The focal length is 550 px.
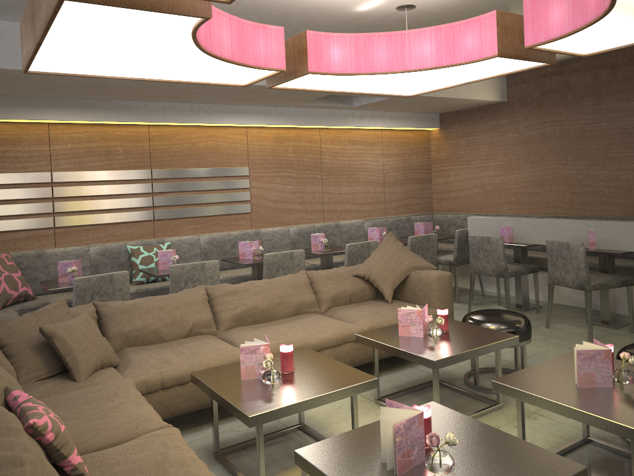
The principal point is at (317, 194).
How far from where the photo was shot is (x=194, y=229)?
5.70 m

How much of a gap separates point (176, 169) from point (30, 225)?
56.1 inches

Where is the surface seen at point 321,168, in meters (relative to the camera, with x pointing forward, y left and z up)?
(6.57, -0.06, 0.31)

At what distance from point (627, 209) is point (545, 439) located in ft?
11.3

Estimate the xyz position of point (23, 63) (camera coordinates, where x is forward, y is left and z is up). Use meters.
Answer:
(2.49, 1.33, 0.60)

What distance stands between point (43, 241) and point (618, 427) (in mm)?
4637

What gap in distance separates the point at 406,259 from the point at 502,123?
3.15m

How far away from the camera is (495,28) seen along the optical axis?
2.67 metres

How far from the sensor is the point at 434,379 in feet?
9.24

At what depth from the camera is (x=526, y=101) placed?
246 inches

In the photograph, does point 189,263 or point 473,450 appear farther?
point 189,263

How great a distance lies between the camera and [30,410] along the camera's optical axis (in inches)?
71.6

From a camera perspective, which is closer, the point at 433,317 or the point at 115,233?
the point at 433,317

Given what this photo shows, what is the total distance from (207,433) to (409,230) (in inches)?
181

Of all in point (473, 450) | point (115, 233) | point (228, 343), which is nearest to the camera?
point (473, 450)

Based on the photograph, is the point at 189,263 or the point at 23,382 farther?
the point at 189,263

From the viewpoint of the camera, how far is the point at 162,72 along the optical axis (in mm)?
2724

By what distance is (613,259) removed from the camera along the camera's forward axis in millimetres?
4662

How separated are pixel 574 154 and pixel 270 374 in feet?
15.1

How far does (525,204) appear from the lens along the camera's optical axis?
6327 mm

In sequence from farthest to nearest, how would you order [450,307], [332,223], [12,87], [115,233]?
[332,223] > [115,233] > [12,87] > [450,307]

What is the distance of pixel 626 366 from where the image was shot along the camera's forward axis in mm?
2312

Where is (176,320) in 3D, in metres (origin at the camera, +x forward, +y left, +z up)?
(3.35, 0.86, -0.77)
